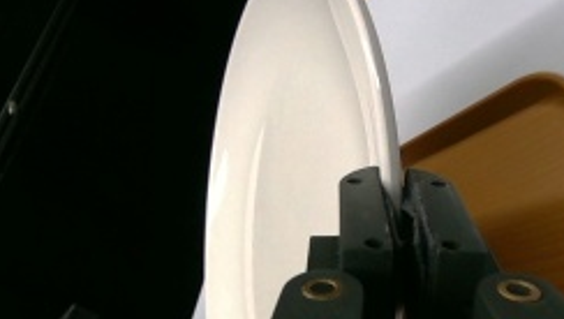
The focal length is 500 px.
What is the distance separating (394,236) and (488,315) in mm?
27

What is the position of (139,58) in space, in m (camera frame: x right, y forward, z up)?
(-0.388, 1.483, 0.278)

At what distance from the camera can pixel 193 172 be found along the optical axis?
1.475 metres

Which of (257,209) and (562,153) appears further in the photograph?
(257,209)

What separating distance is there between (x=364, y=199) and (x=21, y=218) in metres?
1.430

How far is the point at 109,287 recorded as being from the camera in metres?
1.388

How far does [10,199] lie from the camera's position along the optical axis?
1.348 metres

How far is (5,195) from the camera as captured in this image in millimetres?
1347

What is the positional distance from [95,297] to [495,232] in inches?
53.39

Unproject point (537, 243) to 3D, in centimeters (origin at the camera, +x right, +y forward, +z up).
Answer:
(9.9, 18.2, -3.3)

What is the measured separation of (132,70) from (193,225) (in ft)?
1.513

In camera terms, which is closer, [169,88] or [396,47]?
[396,47]

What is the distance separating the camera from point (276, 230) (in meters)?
0.221

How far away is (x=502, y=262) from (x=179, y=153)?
4.382 ft

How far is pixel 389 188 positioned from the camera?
0.329 ft

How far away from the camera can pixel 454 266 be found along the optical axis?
0.235ft

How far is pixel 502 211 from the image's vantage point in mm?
207

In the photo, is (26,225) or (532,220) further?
(26,225)

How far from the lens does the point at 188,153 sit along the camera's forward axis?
4.868 ft

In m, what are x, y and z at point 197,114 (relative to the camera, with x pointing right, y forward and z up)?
(-0.236, 1.505, 0.128)

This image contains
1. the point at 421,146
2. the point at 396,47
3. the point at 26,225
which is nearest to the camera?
the point at 421,146

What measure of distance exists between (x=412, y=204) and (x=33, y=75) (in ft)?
4.772

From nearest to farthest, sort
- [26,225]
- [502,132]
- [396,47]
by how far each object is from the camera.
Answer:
1. [502,132]
2. [396,47]
3. [26,225]
